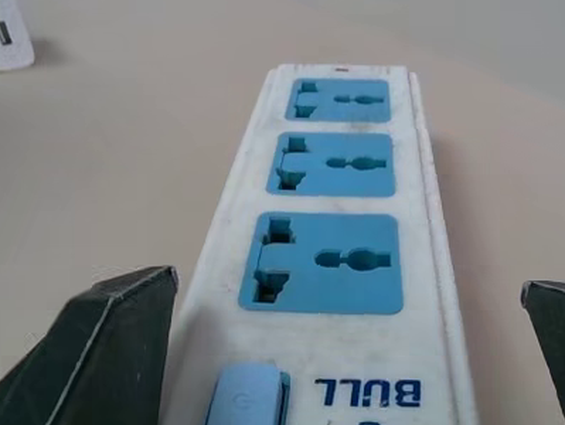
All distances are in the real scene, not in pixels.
d(the spot at [190, 381], the spot at [252, 125]): 9.4 centimeters
farther object (the spot at [462, 371] | the spot at [468, 210]): the spot at [468, 210]
the spot at [248, 374] distance to camera: 9.2 centimeters
